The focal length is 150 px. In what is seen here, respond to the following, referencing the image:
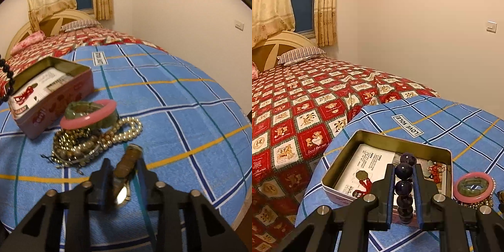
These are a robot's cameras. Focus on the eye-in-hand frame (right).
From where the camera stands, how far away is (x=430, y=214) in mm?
61

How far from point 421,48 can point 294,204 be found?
5.538 ft

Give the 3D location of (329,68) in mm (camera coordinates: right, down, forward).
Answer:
(-387, -437, 1073)

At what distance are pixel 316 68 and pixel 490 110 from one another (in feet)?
5.19

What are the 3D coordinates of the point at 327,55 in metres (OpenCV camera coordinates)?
(-0.819, -1.094, 2.110)

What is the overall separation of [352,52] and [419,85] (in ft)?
6.56

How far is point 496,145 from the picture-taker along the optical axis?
0.32m

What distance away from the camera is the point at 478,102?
3.878ft

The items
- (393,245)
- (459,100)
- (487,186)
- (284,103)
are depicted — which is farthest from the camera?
(459,100)

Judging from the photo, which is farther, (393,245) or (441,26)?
(441,26)

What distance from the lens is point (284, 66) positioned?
1.49 metres

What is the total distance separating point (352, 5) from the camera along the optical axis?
6.097 feet

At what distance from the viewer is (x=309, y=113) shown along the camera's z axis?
480 mm

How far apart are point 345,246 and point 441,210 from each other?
0.05 meters

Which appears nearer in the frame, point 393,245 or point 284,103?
point 393,245

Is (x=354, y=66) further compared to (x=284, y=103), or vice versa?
(x=354, y=66)

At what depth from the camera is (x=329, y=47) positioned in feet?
6.78

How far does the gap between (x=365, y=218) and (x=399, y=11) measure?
1.99m

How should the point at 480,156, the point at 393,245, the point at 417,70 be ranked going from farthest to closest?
the point at 417,70 > the point at 480,156 > the point at 393,245

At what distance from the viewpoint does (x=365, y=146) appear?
1.102ft

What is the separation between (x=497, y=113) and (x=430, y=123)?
3.717 ft

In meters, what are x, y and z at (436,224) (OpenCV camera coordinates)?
(0.026, 0.047, 0.057)

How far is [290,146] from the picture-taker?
371 millimetres
